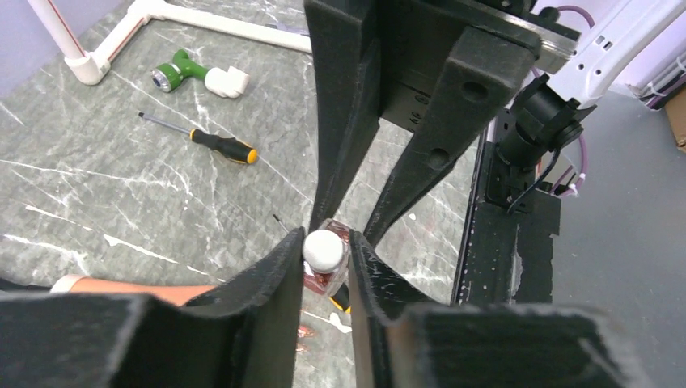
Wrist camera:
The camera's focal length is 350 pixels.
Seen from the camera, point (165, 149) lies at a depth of 50.2 cm.
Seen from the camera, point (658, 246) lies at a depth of 50.2 cm.
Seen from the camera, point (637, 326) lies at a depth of 43.8 cm.
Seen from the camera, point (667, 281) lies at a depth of 47.4 cm.
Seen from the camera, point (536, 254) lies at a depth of 47.1 cm.
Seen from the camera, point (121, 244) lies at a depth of 42.6 cm.
